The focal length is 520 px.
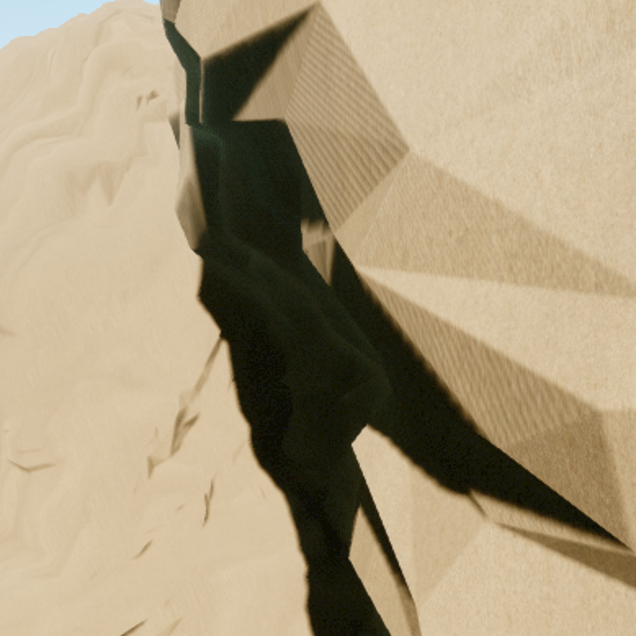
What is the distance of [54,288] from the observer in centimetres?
1076

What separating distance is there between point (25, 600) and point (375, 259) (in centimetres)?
1113

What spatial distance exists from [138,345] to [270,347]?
10.4 ft

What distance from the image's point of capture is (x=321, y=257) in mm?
3180

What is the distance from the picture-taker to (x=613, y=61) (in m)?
1.43

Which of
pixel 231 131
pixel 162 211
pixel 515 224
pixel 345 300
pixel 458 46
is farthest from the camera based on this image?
pixel 162 211

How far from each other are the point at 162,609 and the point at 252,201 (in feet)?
30.3

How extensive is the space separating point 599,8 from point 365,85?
38.4 inches

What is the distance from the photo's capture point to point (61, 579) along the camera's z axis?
10748 mm

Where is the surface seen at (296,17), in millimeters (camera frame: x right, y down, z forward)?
(-107, -1551, 2533)

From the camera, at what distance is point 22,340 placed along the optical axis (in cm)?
1112

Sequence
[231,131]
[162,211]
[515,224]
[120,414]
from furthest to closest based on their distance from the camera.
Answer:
[162,211] > [120,414] > [231,131] > [515,224]

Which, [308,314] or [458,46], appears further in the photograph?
[308,314]

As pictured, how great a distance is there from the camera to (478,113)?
5.71ft

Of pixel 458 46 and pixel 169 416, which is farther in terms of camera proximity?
pixel 169 416

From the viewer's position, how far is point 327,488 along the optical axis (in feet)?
41.3

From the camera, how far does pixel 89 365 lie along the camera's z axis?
1081 cm

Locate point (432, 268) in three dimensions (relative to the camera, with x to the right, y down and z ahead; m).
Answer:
(0.46, -0.20, 2.03)

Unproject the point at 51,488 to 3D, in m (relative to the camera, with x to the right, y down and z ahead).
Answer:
(-5.05, 3.16, 10.80)

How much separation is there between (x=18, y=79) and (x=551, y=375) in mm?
17230

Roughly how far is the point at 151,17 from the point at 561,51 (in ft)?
48.6

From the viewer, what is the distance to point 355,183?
2442 millimetres
